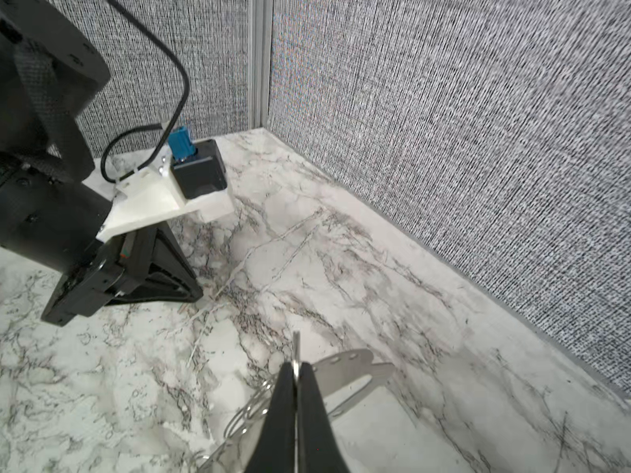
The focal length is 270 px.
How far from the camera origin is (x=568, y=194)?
13.36 inches

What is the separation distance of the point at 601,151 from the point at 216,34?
67.6 centimetres

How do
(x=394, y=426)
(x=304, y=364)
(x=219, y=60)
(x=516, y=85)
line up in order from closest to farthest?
(x=304, y=364)
(x=394, y=426)
(x=516, y=85)
(x=219, y=60)

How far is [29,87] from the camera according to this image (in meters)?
0.113

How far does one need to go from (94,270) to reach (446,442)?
0.321 meters

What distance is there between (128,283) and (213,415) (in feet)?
0.476

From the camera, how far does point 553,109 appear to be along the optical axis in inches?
12.69

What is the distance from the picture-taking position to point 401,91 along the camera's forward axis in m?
0.440

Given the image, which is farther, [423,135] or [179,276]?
[423,135]

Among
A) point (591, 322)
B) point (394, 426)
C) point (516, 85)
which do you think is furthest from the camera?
point (591, 322)

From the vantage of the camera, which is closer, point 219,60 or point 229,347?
point 229,347

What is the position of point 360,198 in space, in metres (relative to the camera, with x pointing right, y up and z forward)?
(0.091, 0.076, 0.563)

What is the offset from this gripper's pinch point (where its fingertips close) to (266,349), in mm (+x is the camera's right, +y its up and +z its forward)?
(-47, -67, 194)

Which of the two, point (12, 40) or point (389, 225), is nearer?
point (12, 40)

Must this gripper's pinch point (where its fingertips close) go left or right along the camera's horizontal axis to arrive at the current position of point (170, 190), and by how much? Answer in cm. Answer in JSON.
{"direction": "left", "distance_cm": 8.8}

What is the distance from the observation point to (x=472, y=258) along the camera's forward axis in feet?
1.452

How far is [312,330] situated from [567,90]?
1.252 ft

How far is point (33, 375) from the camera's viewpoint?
0.758 ft

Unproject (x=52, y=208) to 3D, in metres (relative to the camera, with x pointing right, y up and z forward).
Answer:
(-0.161, 0.016, 0.151)

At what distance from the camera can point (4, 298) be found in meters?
0.271

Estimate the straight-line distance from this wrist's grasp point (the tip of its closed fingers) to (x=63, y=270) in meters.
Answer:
0.180

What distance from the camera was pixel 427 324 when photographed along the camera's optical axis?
0.350 m

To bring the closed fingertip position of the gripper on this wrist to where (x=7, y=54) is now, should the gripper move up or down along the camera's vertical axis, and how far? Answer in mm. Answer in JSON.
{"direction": "up", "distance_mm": 124}

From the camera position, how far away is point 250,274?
35.4 centimetres

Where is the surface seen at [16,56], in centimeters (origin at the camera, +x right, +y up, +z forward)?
(-13.3, 7.5, 10.6)

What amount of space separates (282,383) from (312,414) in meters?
0.014

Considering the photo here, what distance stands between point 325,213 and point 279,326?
0.729 ft
